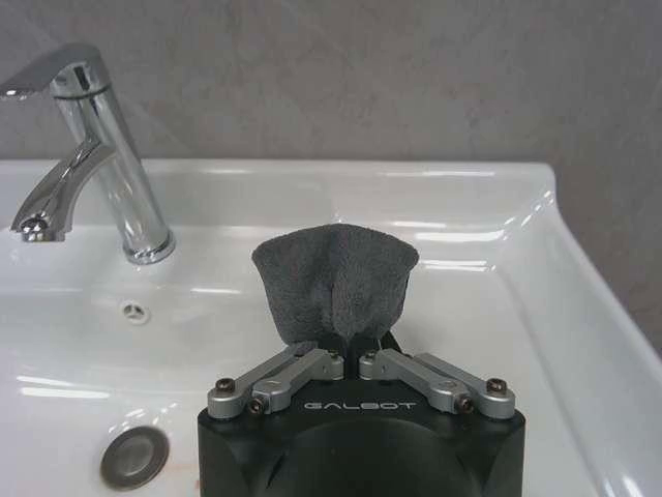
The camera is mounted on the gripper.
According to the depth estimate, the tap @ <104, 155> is 30.8 cm from the camera.
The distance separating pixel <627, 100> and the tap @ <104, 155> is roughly 45.5 cm.
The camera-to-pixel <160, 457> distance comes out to 36.3 cm.
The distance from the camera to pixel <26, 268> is 39.5 cm.
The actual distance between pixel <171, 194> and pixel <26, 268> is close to 15.9 cm.
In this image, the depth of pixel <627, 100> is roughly 36.6 cm.
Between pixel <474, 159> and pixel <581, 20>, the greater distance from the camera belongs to pixel <474, 159>.
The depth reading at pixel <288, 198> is 40.6 cm.
